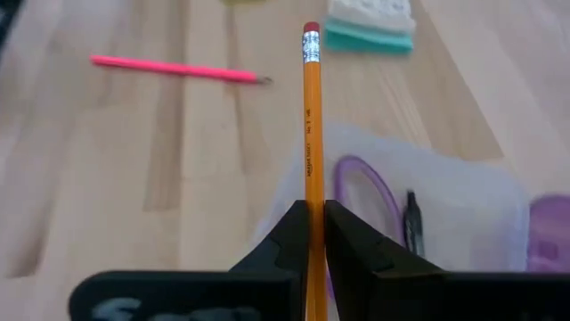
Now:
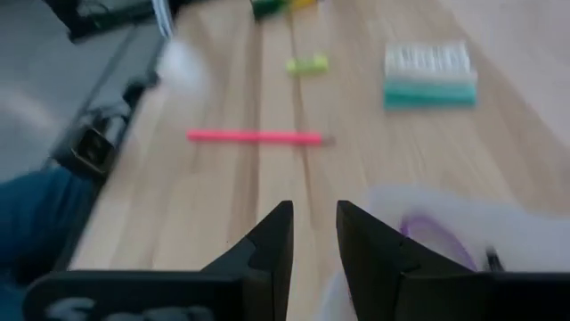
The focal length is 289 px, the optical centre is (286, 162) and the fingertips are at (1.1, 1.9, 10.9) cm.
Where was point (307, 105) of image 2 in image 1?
[242, 38]
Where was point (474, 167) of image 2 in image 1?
[403, 115]
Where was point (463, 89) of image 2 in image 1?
[401, 37]
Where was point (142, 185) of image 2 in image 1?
[30, 116]
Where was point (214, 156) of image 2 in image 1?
[129, 87]
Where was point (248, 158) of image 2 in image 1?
[171, 93]
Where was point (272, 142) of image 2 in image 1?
[201, 76]
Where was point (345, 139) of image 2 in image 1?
[282, 79]
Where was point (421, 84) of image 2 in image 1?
[363, 26]
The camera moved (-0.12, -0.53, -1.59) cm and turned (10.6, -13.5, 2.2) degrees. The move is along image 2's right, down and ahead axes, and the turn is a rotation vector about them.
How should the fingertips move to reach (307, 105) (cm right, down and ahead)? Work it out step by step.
In image 1: (242, 38)
Lens distortion: small
With the camera's turn undone = (242, 38) rotated by (-10.6, 13.5, -2.2) degrees = (308, 99)
Shift in y = 99 - 105 = -6 px, too small to triangulate
Depth ≈ 31.1 cm
Right of the camera = (x - centre x) × depth / focal length = (307 - 286) × 31.1 / 289 = 2.3 cm
Down from the camera = (y - centre y) × depth / focal length = (105 - 162) × 31.1 / 289 = -6.1 cm
Offset = (right, down, depth) - fingertips = (2.3, -6.1, 31.1) - (1.1, 1.9, 10.9) = (1.2, -8.0, 20.2) cm
Between the fingers? no
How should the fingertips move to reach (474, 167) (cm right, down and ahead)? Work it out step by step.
In image 1: (403, 115)
Lens distortion: small, but the shift is too small to rely on once the turn is undone
Depth ≈ 21.8 cm
Right of the camera = (x - centre x) × depth / focal length = (474 - 286) × 21.8 / 289 = 14.2 cm
Down from the camera = (y - centre y) × depth / focal length = (167 - 162) × 21.8 / 289 = 0.4 cm
Offset = (right, down, depth) - fingertips = (14.2, 0.4, 21.8) - (1.1, 1.9, 10.9) = (13.1, -1.5, 10.9) cm
Between the fingers? no
